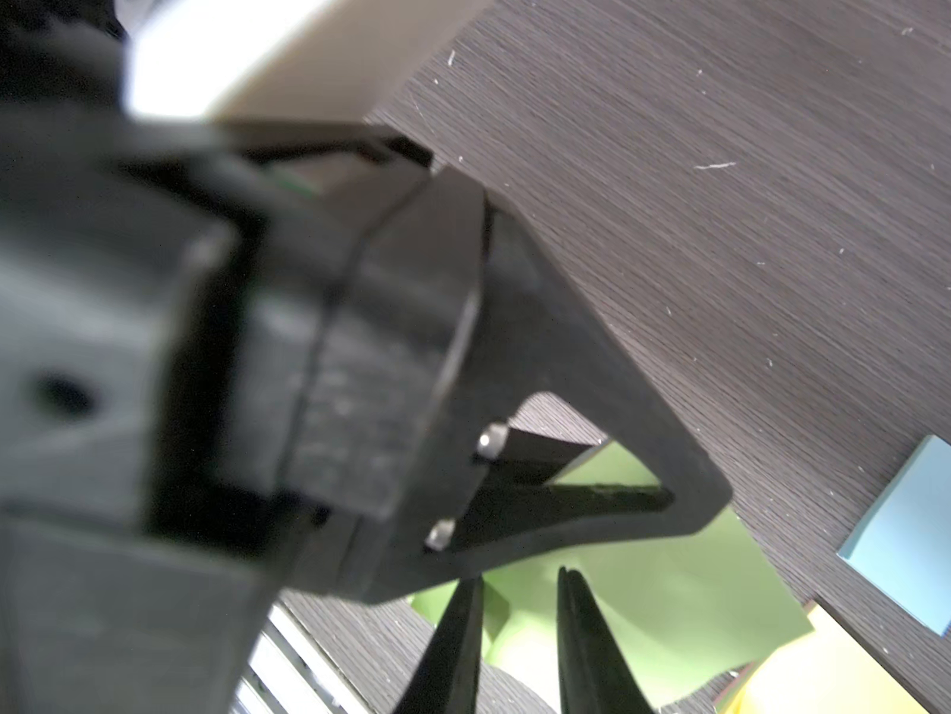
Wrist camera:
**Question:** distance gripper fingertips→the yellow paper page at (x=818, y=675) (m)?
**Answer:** 0.212

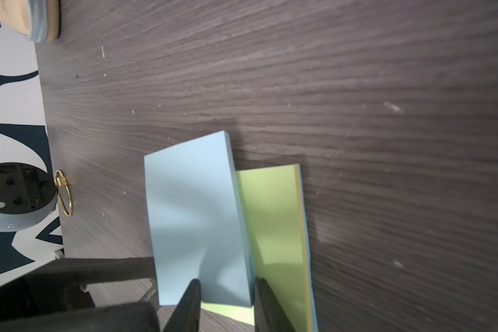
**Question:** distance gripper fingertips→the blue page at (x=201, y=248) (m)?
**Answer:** 0.024

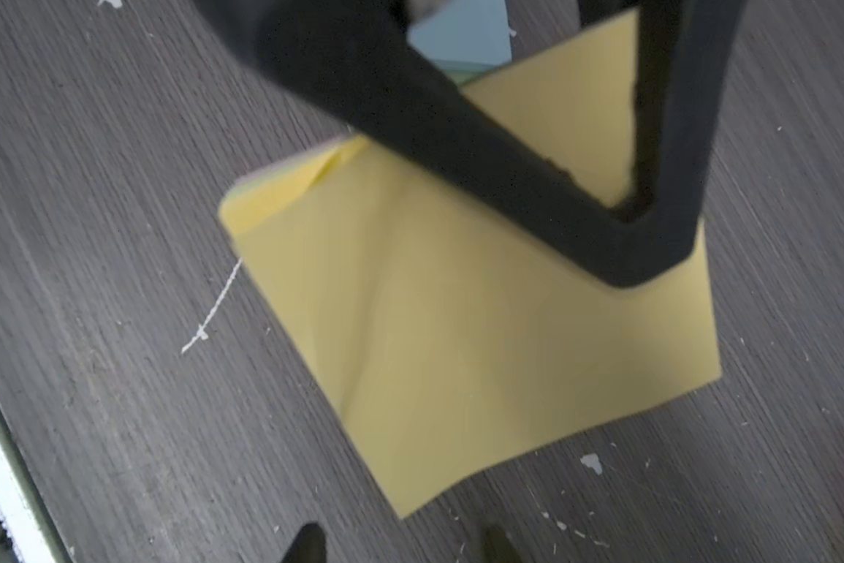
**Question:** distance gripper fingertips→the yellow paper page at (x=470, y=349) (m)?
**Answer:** 0.037

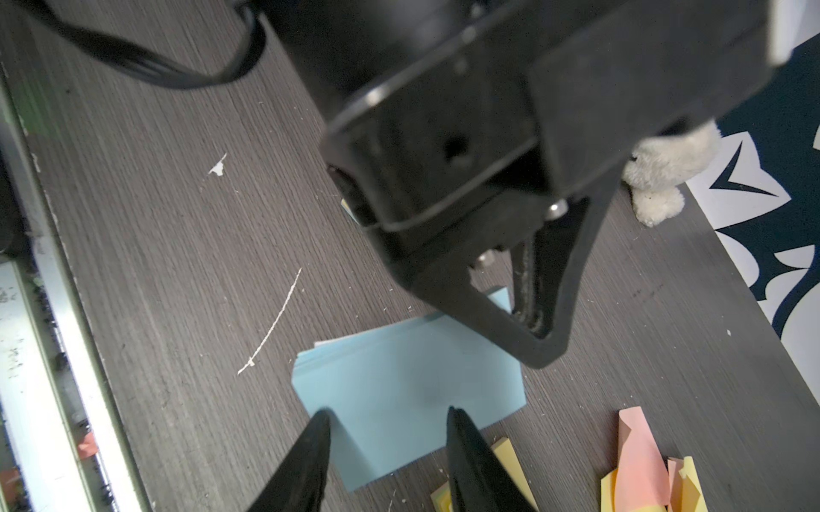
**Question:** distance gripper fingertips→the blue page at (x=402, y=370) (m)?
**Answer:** 0.016

